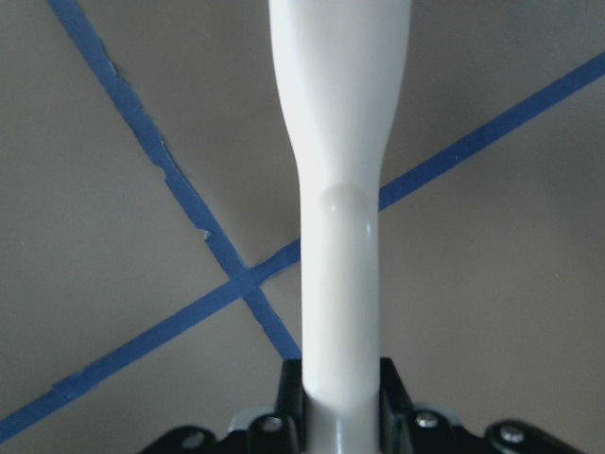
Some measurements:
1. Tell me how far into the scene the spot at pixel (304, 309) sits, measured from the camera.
5.4 in.
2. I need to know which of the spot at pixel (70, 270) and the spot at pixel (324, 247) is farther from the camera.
The spot at pixel (70, 270).
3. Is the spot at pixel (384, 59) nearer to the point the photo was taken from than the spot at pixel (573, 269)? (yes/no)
Yes.
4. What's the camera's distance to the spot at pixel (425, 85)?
8.0 in.
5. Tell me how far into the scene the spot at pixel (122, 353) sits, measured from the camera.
8.1 in.
